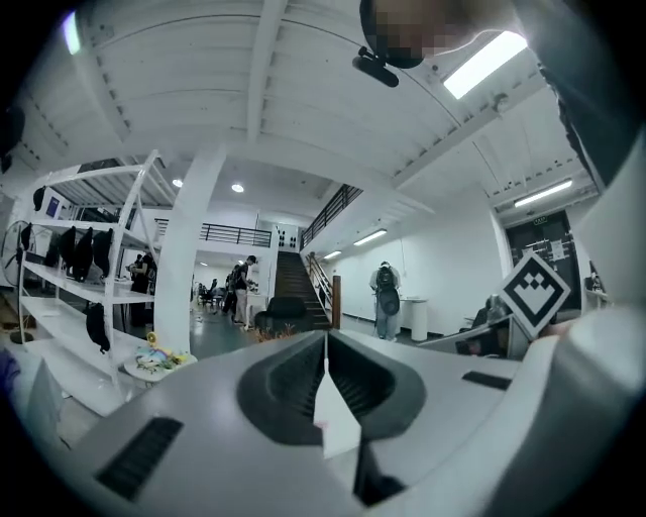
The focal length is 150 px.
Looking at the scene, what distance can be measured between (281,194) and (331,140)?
5312 millimetres

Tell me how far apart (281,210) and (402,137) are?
5.957 metres

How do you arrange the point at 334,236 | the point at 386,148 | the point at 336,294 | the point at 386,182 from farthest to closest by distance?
the point at 334,236, the point at 336,294, the point at 386,182, the point at 386,148

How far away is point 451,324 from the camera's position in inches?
82.21

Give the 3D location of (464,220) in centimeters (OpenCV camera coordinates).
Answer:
(241.1, -65.8, 204.1)

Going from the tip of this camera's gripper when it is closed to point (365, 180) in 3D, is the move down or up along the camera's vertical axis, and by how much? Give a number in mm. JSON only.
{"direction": "up", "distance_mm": 1102}

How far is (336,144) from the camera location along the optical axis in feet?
5.160

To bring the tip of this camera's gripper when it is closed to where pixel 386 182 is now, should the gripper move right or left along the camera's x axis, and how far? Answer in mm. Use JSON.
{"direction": "right", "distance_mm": 878}

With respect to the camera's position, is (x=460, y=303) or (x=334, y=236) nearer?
(x=460, y=303)

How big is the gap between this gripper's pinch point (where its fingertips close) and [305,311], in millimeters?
1287

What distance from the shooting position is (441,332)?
2222mm

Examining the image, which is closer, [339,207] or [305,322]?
[305,322]

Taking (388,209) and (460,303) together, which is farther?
(388,209)

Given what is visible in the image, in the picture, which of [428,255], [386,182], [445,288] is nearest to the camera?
[386,182]

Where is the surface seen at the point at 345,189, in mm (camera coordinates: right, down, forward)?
(528, -1759, 3642)

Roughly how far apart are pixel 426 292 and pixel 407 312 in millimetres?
602

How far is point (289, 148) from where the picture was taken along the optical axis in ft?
4.897

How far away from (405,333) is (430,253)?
1687mm

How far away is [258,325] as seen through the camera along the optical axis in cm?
112.9

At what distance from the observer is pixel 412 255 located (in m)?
3.051

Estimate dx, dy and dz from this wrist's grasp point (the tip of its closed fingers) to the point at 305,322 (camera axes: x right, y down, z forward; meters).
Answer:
(-0.180, 0.512, 1.171)

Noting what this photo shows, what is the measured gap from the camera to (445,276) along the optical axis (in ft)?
7.663

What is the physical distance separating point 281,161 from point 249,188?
5.158 meters

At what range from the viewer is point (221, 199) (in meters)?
5.678

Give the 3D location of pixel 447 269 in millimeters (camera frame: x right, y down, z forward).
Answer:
(2215, 188, 2316)

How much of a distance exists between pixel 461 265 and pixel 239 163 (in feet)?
21.733

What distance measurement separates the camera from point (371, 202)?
2.638 m
